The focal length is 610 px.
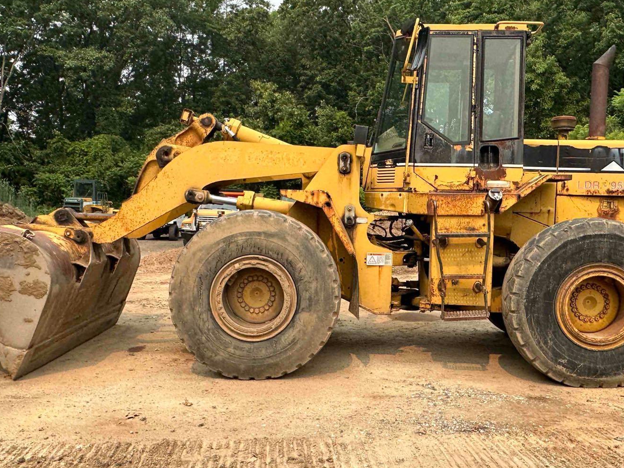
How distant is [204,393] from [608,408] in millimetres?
3106

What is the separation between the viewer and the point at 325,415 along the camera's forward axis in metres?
4.34

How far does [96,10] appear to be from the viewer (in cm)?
3469

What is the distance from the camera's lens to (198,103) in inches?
1509

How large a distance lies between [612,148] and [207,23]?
35.3 metres

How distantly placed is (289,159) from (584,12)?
995 inches

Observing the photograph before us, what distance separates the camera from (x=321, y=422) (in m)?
4.20

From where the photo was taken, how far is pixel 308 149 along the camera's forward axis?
19.1 feet

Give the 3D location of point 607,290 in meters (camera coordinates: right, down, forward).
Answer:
(2.59, 0.49, 5.22)

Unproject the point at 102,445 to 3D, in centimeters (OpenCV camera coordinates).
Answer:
(-128, 130, 381)

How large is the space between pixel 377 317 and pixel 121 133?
31.7 m

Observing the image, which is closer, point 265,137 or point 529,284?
point 529,284

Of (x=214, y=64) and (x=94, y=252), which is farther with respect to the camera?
(x=214, y=64)

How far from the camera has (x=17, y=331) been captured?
503cm

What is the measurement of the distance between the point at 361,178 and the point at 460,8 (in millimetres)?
25236

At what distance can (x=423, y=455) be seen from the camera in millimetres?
3671

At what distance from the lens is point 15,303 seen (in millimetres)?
5019

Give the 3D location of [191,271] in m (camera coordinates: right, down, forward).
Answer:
(-1.02, 0.32, 5.26)

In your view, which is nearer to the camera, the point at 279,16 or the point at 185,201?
the point at 185,201

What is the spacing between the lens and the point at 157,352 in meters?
6.15

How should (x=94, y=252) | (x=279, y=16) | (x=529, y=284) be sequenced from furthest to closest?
(x=279, y=16) → (x=94, y=252) → (x=529, y=284)

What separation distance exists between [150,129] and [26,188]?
25.5 ft

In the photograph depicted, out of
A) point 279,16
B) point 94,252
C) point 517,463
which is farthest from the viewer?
point 279,16
